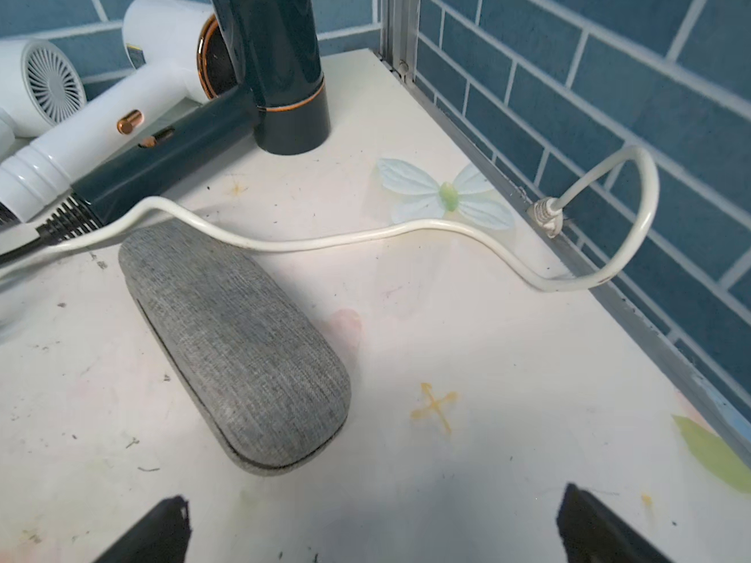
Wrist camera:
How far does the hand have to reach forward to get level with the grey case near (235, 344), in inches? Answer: Along where the gripper points, the separation between its tips and the grey case near (235, 344) is 3.3 inches.
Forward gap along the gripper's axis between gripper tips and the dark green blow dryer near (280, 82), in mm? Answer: To be level with the dark green blow dryer near (280, 82), the gripper must still advance 256 millimeters.
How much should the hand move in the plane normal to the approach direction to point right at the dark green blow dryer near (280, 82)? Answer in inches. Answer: The in-plane displacement from the gripper axis to the dark green blow dryer near (280, 82) amounts to 2.5 inches left and 3.4 inches up.
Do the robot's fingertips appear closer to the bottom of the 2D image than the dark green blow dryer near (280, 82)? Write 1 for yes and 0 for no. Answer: 1.
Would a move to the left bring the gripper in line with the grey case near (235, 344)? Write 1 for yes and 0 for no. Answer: 1
